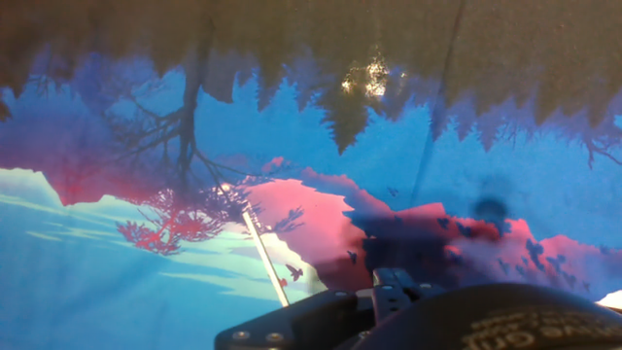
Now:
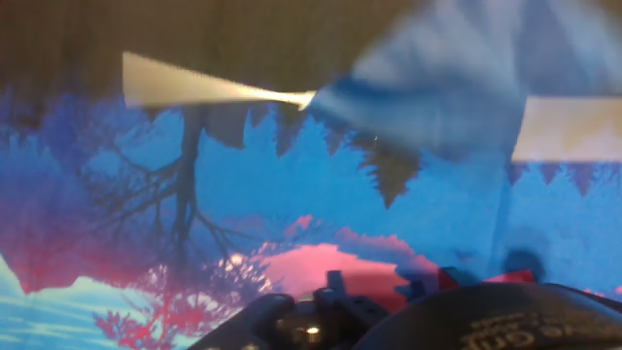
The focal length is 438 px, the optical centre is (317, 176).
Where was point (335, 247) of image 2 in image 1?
[300, 182]
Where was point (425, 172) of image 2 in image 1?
[370, 128]
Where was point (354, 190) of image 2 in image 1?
[316, 139]
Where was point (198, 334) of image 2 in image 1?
[196, 240]
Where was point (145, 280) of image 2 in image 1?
[156, 199]
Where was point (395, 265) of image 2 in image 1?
[343, 197]
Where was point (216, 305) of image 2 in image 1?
[210, 219]
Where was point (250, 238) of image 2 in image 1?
[236, 172]
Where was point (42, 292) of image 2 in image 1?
[76, 205]
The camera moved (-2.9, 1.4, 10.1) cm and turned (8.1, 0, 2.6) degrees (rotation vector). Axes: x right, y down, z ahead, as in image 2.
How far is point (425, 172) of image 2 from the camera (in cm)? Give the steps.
In image 1: (370, 128)
Lens distortion: small
Corrected for the turn = (370, 128) rotated by (-8.1, 0, -2.6) degrees = (369, 188)
Disparity in x = 369 - 425 = -56 px
Pixels from centre = 369 - 317 = 52 px
Depth = (focal length × move right - pixels from centre × move ahead) / disparity = (438 × (-2.9) - 52 × 10.1) / (-56) = (-1270.2 - 525.2) / (-56) = -1795.4 / (-56) = 32.1 cm
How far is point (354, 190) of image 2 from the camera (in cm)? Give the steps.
In image 1: (316, 139)
Lens distortion: small
Corrected for the turn = (316, 139) rotated by (-8.1, 0, -2.6) degrees = (316, 201)
Disparity in x = 316 - 354 = -38 px
Pixels from centre = 316 - 317 = -1 px
Depth = (focal length × move right - pixels from centre × move ahead) / disparity = (438 × (-2.9) - (-1) × 10.1) / (-38) = (-1270.2 - (-10.1)) / (-38) = -1260.1 / (-38) = 33.2 cm
